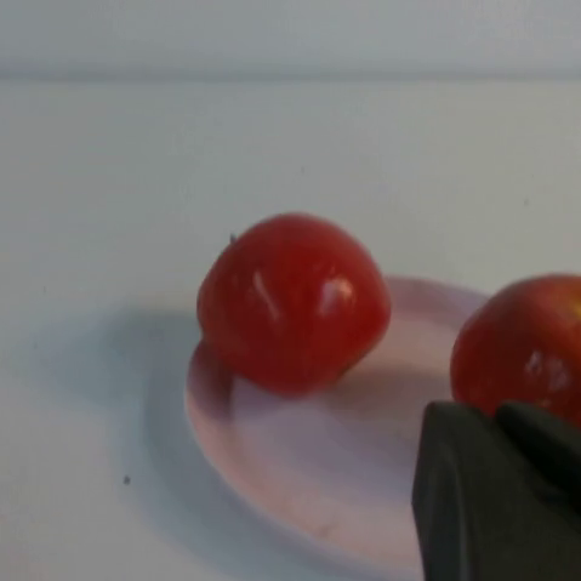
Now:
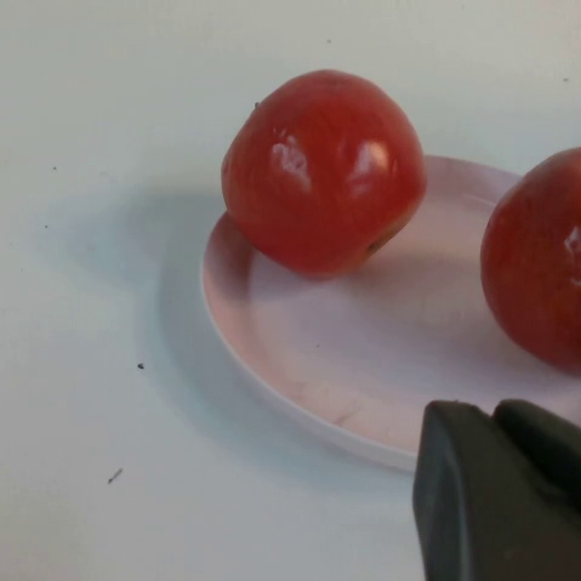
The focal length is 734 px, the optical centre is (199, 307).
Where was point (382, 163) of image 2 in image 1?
[347, 297]
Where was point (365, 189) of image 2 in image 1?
[332, 321]
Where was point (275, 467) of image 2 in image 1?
out of view
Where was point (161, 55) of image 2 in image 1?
[145, 180]
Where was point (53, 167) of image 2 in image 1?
[42, 293]
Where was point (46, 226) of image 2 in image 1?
[34, 351]
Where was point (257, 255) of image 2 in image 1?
[236, 377]
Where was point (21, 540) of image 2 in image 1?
out of view
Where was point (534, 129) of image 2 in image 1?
[496, 245]
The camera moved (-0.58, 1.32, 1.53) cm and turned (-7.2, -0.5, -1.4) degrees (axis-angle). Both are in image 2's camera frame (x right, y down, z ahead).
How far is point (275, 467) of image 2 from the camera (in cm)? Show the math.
In image 1: out of view, so can't triangulate
Depth ~ 25.5 cm
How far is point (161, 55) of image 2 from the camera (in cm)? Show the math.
In image 1: (145, 180)
Lens distortion: small
Corrected for the turn = (145, 180) rotated by (7.2, 0.5, 1.4) degrees = (154, 81)
Disparity in y = 81 - 55 = 26 px
Pixels from centre = 81 - 307 = -226 px
Depth = (focal length * move down - pixels from centre * move ahead) / disparity = (734 * 1.32 - (-226) * 1.53) / 26 = (968.88 - (-345.78)) / 26 = 1314.66 / 26 = 50.6 cm
